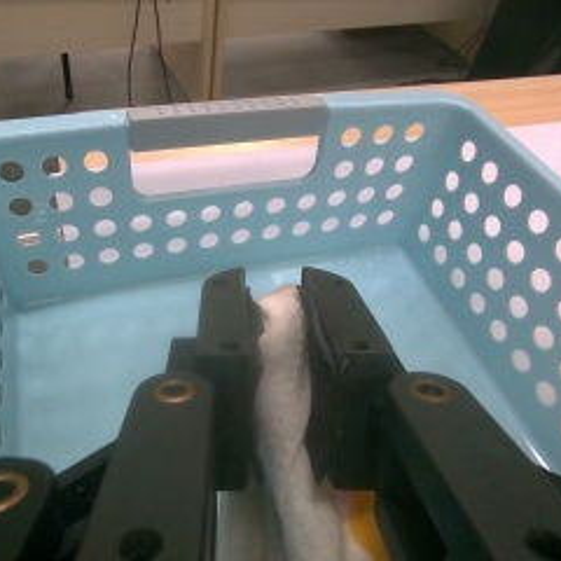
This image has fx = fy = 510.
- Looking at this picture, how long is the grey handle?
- 77 millimeters.
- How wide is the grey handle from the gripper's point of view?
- 16 millimeters.
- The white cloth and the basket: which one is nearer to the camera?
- The white cloth.
